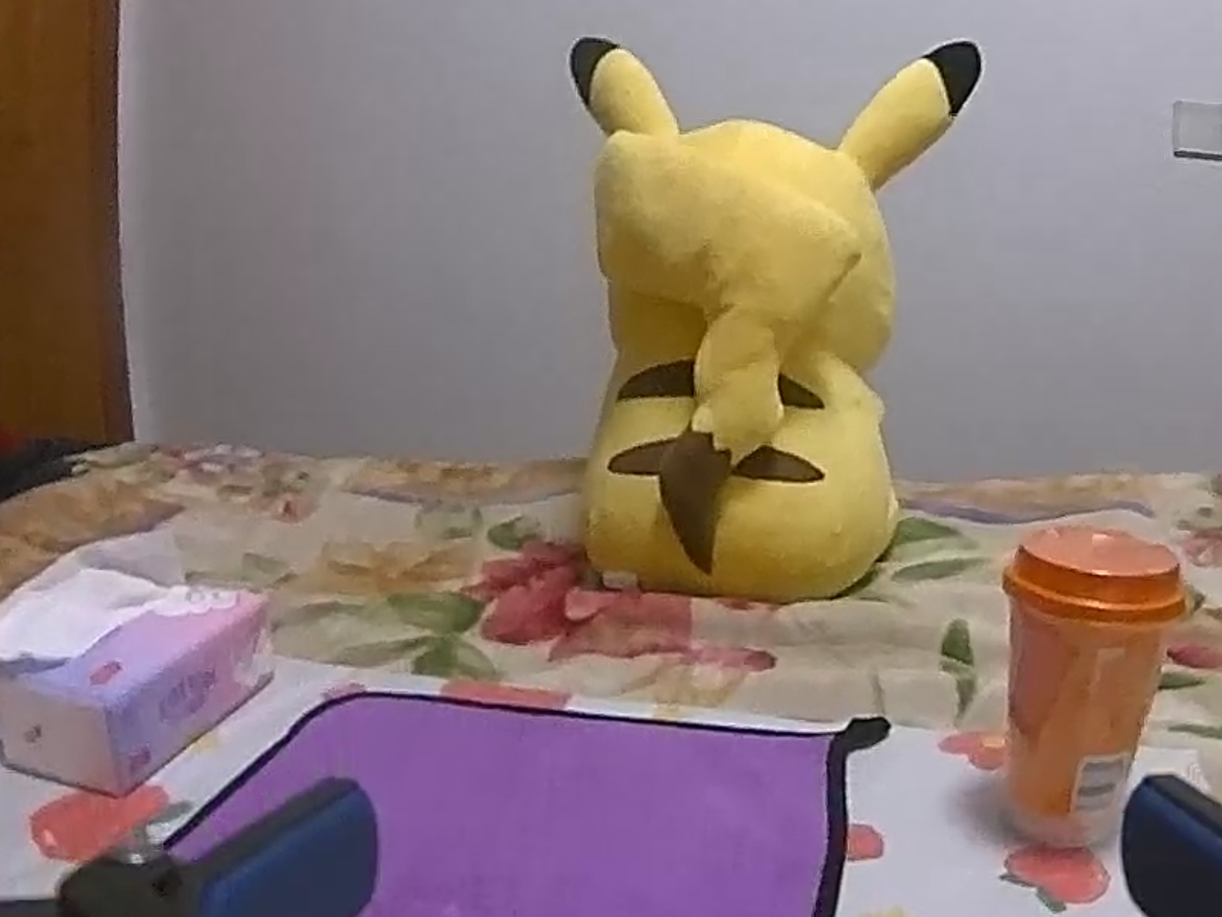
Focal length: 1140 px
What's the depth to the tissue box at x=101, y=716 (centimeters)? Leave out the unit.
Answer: 47.1
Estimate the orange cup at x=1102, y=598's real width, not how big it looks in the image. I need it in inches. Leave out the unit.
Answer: 2.6
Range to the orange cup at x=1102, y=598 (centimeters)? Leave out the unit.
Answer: 45.8
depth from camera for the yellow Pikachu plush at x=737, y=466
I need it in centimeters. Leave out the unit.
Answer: 79.5
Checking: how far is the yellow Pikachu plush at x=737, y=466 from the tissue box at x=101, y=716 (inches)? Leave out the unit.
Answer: 18.1
